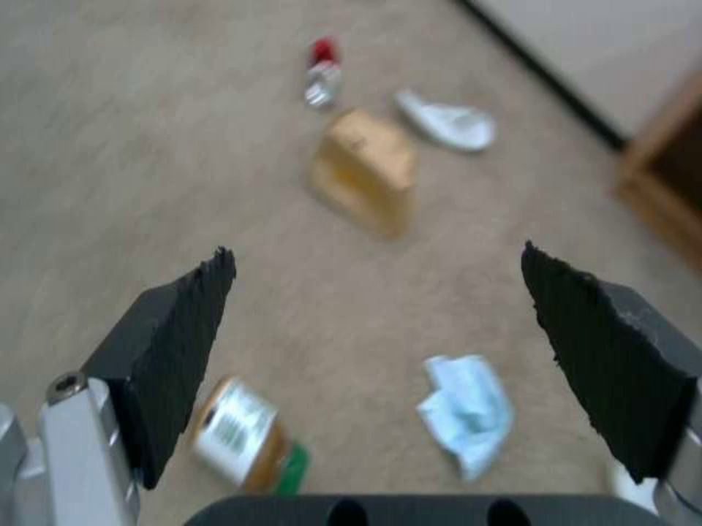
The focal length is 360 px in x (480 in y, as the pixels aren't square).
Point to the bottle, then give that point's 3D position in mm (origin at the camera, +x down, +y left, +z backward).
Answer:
(242,439), at (110, 91, -295)

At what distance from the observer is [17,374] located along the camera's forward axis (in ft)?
0.997

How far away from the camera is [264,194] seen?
1.748 ft

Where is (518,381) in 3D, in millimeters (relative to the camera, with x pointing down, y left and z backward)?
(134, -253, -537)

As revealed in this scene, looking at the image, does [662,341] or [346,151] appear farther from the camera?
[346,151]

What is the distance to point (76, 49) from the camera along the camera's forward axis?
538 millimetres

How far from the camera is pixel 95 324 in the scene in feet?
1.144

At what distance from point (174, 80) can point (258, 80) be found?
0.513 ft

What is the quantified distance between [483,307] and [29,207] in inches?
24.31

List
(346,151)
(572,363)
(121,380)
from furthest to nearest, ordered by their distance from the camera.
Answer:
1. (346,151)
2. (572,363)
3. (121,380)

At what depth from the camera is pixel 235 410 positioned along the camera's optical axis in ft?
1.006

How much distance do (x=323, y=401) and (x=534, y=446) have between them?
0.991ft

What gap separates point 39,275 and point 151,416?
0.386m

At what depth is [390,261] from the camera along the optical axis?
1.851ft

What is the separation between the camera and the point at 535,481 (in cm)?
45.4

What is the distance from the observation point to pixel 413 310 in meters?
0.529

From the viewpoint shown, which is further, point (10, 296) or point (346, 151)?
point (346, 151)

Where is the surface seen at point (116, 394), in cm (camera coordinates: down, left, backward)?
(1.9, 4.5, -6.8)
